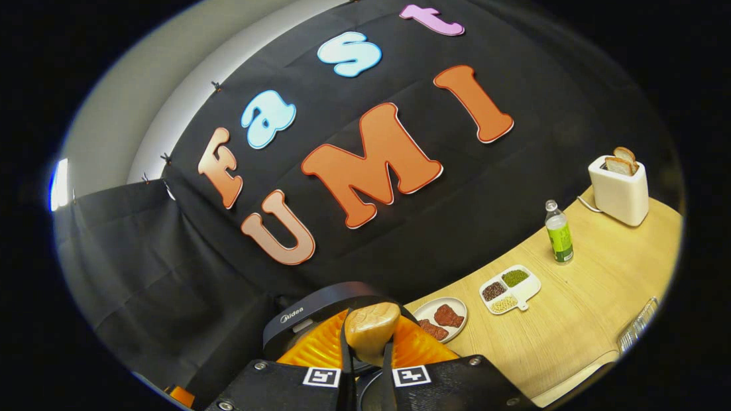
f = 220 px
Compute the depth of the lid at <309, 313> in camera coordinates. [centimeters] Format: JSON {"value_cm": 19.4}
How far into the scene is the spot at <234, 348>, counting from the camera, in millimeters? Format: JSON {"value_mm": 521}
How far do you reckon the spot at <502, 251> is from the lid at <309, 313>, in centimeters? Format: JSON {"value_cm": 72.7}
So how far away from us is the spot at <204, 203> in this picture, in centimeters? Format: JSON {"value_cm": 84.8}
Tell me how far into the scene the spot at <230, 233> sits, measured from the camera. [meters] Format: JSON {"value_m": 0.869}
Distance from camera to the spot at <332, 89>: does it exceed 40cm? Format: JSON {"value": true}
